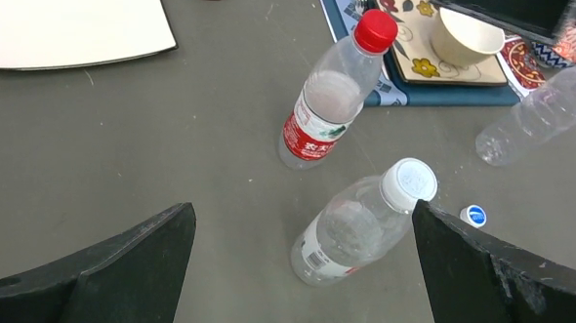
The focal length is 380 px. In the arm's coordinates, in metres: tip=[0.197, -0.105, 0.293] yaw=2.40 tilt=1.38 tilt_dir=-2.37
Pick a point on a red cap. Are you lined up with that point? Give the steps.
Red cap: at (376, 31)
Going straight down, the gripper lands at: (225, 308)
Offset right in the picture: about 0.073 m
Offset up in the picture: about 0.172 m
Picture right, in the arm's axes = (cos(yaw), sin(yaw)) = (cos(2.40), sin(2.40)) = (-0.737, 0.675)
Picture up, in the arm's axes = (-sin(yaw), cos(yaw)) = (-0.675, -0.737)
Move = offset right * picture right + offset up * picture up = 0.073 * (-0.737, 0.675) + 0.172 * (-0.675, -0.737) = (-0.170, -0.077) m
New position = tip + move = (0.197, -0.105) + (-0.170, -0.077) = (0.027, -0.182) m
Distance to move = sqrt((-0.170)^2 + (-0.077)^2) = 0.187 m
Lined up (within 0.02 m)? 0.187 >= 0.02, so no
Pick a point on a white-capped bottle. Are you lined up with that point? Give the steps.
White-capped bottle: at (365, 220)
Going straight down, the gripper lands at: (225, 308)
Offset right in the picture: about 0.078 m
Offset up in the picture: about 0.041 m
Picture right, in the arm's axes = (cos(yaw), sin(yaw)) = (cos(2.40), sin(2.40)) = (-0.737, 0.675)
Picture up, in the arm's axes = (-sin(yaw), cos(yaw)) = (-0.675, -0.737)
Move = offset right * picture right + offset up * picture up = 0.078 * (-0.737, 0.675) + 0.041 * (-0.675, -0.737) = (-0.085, 0.022) m
New position = tip + move = (0.197, -0.105) + (-0.085, 0.022) = (0.112, -0.083) m
Distance to move = sqrt((-0.085)^2 + 0.022^2) = 0.088 m
Lined up (within 0.02 m)? 0.088 >= 0.02, so no
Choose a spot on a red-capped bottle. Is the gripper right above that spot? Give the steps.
Red-capped bottle: at (346, 75)
Going straight down, the gripper lands at: (225, 308)
Offset right in the picture: about 0.067 m
Offset up in the picture: about 0.167 m
Picture right, in the arm's axes = (cos(yaw), sin(yaw)) = (cos(2.40), sin(2.40)) = (-0.737, 0.675)
Picture up, in the arm's axes = (-sin(yaw), cos(yaw)) = (-0.675, -0.737)
Move = offset right * picture right + offset up * picture up = 0.067 * (-0.737, 0.675) + 0.167 * (-0.675, -0.737) = (-0.162, -0.078) m
New position = tip + move = (0.197, -0.105) + (-0.162, -0.078) = (0.035, -0.183) m
Distance to move = sqrt((-0.162)^2 + (-0.078)^2) = 0.180 m
Lined up (within 0.02 m)? 0.180 >= 0.02, so no
